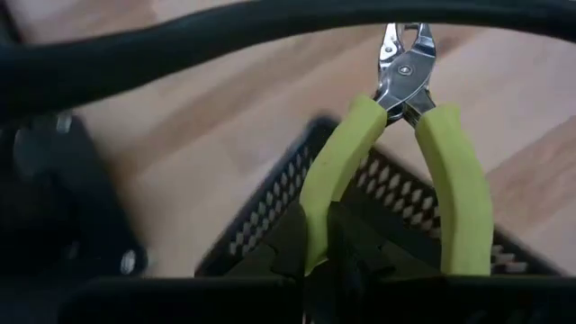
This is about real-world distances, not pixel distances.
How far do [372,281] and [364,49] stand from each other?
8.19 inches

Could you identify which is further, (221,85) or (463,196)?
(221,85)

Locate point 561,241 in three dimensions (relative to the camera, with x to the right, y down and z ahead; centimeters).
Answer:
(18.4, 5.2, 19.6)

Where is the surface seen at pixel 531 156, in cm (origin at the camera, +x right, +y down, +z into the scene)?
(17.5, -0.6, 20.9)

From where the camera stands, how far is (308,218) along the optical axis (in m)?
0.099

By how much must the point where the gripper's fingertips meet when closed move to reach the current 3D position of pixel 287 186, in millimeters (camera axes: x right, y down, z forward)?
(-11, -7, 54)

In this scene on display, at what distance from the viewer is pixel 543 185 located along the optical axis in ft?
0.671

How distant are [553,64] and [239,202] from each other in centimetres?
26.1

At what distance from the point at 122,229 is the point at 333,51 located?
0.641ft

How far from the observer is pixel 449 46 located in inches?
9.01

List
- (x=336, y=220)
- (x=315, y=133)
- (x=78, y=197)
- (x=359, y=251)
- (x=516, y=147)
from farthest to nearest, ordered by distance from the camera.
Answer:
(x=516, y=147) > (x=78, y=197) > (x=315, y=133) > (x=336, y=220) > (x=359, y=251)

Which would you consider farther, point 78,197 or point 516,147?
point 516,147

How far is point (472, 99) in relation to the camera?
0.219 metres

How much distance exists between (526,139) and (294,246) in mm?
226

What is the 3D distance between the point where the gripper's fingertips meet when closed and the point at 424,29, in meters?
0.098

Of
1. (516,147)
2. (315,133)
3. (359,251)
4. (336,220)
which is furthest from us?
(516,147)

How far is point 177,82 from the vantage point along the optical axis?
0.228m

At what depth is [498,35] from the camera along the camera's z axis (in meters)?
0.230

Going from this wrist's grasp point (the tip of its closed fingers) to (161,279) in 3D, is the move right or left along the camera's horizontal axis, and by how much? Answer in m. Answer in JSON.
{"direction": "left", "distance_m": 0.026}

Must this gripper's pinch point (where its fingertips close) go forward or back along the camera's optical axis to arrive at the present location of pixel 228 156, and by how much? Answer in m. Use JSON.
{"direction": "forward", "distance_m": 0.106}

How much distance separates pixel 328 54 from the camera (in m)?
0.230

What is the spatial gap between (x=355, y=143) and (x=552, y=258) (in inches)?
7.39

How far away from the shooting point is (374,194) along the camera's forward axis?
19.8 cm

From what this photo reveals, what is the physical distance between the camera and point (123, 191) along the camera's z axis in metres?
0.211

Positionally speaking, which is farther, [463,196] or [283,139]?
[283,139]

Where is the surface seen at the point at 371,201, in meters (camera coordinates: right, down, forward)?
(0.055, 0.024, 0.197)

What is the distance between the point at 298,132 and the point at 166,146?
0.324ft
